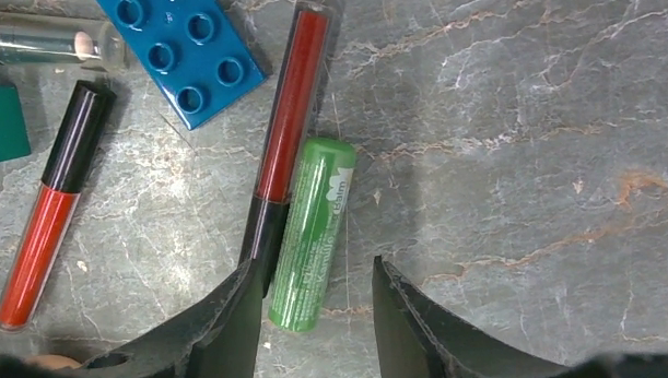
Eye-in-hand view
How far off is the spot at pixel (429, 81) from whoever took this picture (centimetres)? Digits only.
16.5
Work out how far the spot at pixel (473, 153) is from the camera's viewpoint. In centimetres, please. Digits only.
17.0
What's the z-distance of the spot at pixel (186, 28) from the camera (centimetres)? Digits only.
14.9
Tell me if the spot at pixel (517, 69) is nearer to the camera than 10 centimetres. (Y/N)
N
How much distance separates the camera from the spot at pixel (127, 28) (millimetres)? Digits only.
153
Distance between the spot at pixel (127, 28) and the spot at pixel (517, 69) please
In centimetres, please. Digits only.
12.9
